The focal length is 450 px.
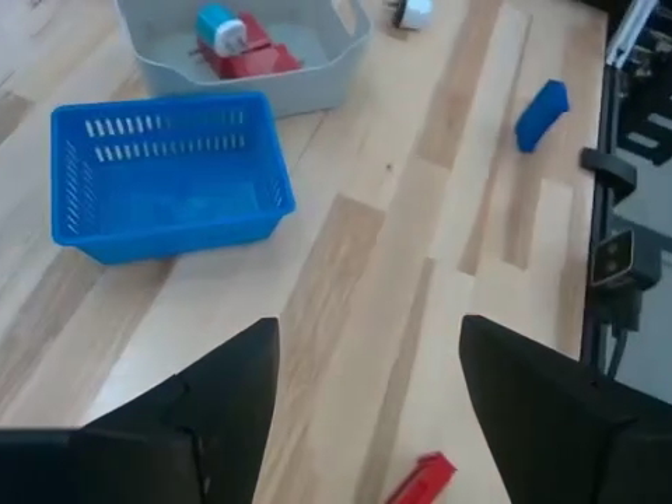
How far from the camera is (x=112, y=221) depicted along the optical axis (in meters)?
0.347

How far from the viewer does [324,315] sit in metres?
0.344

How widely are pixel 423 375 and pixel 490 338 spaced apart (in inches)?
10.15

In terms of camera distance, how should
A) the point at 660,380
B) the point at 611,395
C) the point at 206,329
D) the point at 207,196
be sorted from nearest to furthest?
the point at 611,395
the point at 206,329
the point at 207,196
the point at 660,380

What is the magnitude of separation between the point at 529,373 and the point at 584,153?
18.37 inches

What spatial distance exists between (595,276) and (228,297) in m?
0.305

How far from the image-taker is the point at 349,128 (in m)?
0.435

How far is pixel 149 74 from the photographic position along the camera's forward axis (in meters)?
0.335

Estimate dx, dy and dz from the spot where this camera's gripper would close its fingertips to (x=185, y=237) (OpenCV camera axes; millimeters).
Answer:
(-115, -30, 208)

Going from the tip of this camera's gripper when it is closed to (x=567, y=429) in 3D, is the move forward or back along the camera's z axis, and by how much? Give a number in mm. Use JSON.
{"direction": "back", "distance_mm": 43}

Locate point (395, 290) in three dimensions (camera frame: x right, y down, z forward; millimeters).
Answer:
(48, 31, 363)

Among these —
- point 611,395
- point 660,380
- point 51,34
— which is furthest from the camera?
point 660,380

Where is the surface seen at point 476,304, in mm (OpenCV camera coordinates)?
(115, 43, 371)

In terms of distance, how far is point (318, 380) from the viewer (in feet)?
1.051

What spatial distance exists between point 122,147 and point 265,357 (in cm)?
33.1

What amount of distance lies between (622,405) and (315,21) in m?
0.483

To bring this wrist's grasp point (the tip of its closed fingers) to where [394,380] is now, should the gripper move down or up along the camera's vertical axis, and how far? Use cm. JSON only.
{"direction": "down", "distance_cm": 7.3}

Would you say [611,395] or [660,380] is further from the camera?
[660,380]

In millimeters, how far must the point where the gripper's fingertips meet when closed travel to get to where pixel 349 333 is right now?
235

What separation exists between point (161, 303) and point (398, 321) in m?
0.177

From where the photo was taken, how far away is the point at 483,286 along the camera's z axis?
37.9cm

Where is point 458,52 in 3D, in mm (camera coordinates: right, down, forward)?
(139, -227, 516)

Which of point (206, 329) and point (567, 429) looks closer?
point (567, 429)

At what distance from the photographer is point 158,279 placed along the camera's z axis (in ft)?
1.096

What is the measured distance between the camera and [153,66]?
325 mm

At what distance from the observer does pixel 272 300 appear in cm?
34.2

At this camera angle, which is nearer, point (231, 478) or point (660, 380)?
point (231, 478)
